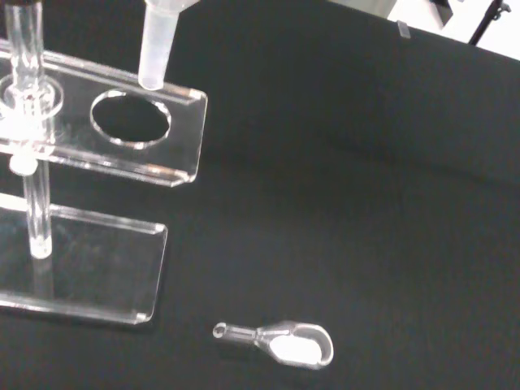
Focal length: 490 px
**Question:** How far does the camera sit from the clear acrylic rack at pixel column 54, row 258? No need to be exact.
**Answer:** Approximately 0.42 metres

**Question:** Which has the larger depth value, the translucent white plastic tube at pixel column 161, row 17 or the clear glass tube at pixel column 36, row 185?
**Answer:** The clear glass tube

